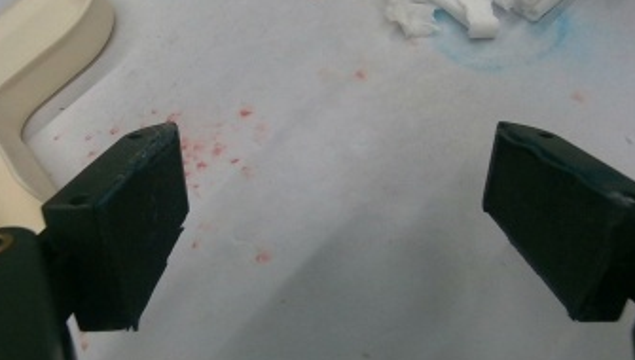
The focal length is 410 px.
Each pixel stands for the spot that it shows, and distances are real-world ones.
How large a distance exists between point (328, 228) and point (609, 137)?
0.285 feet

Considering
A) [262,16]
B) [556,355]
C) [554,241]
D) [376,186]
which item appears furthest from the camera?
[262,16]

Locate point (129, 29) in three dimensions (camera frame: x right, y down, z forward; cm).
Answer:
(-9.3, -7.4, 20.0)

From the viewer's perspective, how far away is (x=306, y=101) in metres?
0.152

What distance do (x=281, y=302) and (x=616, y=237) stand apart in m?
0.084

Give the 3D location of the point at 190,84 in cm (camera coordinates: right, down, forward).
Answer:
(-5.3, -4.0, 17.1)

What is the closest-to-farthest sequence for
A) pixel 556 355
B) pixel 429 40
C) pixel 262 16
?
pixel 556 355
pixel 429 40
pixel 262 16

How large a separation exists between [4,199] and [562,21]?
0.218 m

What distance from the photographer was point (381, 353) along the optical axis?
10.8 centimetres

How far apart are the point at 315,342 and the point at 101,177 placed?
0.230 ft

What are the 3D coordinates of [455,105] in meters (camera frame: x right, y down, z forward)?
(0.046, -0.025, 0.137)

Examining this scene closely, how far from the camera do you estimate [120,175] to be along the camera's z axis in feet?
0.252

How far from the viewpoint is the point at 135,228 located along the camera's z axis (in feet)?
0.263

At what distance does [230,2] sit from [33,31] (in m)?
0.115

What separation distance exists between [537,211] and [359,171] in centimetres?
6.1

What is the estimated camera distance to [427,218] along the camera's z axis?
0.398 feet

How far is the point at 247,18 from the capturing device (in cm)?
18.3

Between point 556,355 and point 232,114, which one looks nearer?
point 556,355

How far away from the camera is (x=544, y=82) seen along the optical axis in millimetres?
133

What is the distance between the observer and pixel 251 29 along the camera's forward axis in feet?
0.586

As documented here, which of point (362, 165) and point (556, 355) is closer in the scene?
point (556, 355)

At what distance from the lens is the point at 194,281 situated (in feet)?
0.424

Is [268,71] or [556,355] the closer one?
[556,355]
